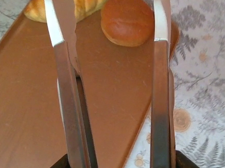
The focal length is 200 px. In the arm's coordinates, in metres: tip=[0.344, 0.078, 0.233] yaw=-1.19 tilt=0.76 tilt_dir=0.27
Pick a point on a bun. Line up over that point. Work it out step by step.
Bun: at (127, 19)
Where the gripper would land: (106, 155)
Offset right in the picture ~ 0.031 m
Offset up in the picture ~ 0.207 m
Picture right, in the arm's axes = (cos(yaw), sin(yaw)) = (cos(-1.19), sin(-1.19)) = (0.372, -0.928)
Picture up, in the arm's axes = (-sin(yaw), cos(yaw)) = (0.928, 0.372)
Move = offset right * picture right + offset up * picture up = 0.031 * (0.372, -0.928) + 0.207 * (0.928, 0.372) = (0.204, 0.048) m
New position = tip + move = (0.344, 0.078) + (0.204, 0.048) = (0.548, 0.126) m
Length of the move = sqrt(0.204**2 + 0.048**2) = 0.210 m
Already lined up (within 0.02 m)? 0.210 >= 0.02, so no
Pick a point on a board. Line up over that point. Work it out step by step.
Board: at (14, 123)
Where the gripper would land: (106, 155)
Offset right in the picture ~ -0.141 m
Offset up in the picture ~ 0.049 m
Picture right, in the arm's axes = (cos(yaw), sin(yaw)) = (cos(-1.19), sin(-1.19)) = (0.372, -0.928)
Picture up, in the arm's axes = (-sin(yaw), cos(yaw)) = (0.928, 0.372)
Move = offset right * picture right + offset up * picture up = -0.141 * (0.372, -0.928) + 0.049 * (0.928, 0.372) = (-0.007, 0.149) m
New position = tip + move = (0.344, 0.078) + (-0.007, 0.149) = (0.337, 0.227) m
Length of the move = sqrt((-0.007)**2 + 0.149**2) = 0.149 m
Already lined up (within 0.02 m)? 0.149 >= 0.02, so no
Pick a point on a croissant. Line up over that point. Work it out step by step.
Croissant: at (84, 0)
Where the gripper would land: (106, 155)
Offset right in the picture ~ -0.039 m
Offset up in the picture ~ 0.249 m
Picture right, in the arm's axes = (cos(yaw), sin(yaw)) = (cos(-1.19), sin(-1.19)) = (0.372, -0.928)
Picture up, in the arm's axes = (-sin(yaw), cos(yaw)) = (0.928, 0.372)
Move = offset right * picture right + offset up * picture up = -0.039 * (0.372, -0.928) + 0.249 * (0.928, 0.372) = (0.217, 0.129) m
New position = tip + move = (0.344, 0.078) + (0.217, 0.129) = (0.561, 0.207) m
Length of the move = sqrt(0.217**2 + 0.129**2) = 0.252 m
Already lined up (within 0.02 m)? 0.252 >= 0.02, so no
